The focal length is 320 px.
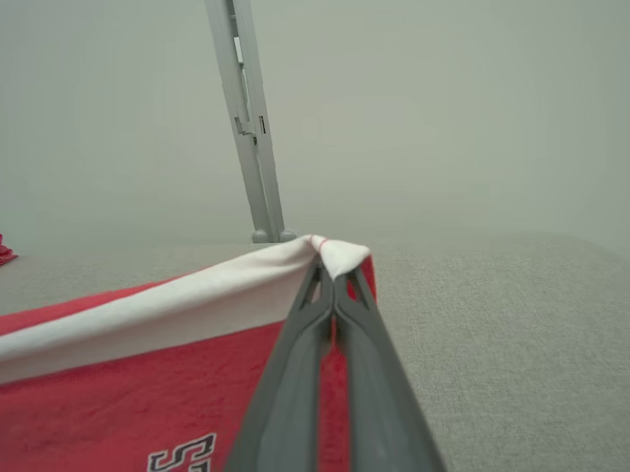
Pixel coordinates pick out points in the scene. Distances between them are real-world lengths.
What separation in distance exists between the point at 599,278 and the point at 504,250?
0.325 feet

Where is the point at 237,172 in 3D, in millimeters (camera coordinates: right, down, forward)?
(-173, -142, 729)

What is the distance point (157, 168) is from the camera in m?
0.740

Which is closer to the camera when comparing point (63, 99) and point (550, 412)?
point (550, 412)

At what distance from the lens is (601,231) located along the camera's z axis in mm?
712

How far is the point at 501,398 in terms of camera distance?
0.226 metres

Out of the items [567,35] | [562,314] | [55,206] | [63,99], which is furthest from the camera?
[55,206]

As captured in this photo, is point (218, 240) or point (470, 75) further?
point (218, 240)

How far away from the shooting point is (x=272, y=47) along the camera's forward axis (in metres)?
0.599

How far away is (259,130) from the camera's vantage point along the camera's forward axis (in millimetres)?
675

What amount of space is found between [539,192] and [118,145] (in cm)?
93.1

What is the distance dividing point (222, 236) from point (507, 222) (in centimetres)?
67.2

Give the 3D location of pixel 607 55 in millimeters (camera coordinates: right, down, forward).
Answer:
(534, -331, 554)

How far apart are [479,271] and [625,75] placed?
1.837 ft

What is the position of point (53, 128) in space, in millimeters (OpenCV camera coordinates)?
(-583, -241, 714)

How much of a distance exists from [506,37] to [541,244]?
15.56 inches

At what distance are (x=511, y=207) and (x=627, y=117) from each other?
269 millimetres

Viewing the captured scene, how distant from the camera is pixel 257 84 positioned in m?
0.632

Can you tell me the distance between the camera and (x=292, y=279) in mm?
117

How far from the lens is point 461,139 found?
645 mm

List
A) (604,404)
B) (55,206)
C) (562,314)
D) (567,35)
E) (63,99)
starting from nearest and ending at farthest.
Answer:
(604,404) → (562,314) → (567,35) → (63,99) → (55,206)

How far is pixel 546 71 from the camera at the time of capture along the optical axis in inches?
22.70

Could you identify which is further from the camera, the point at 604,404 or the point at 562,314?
the point at 562,314
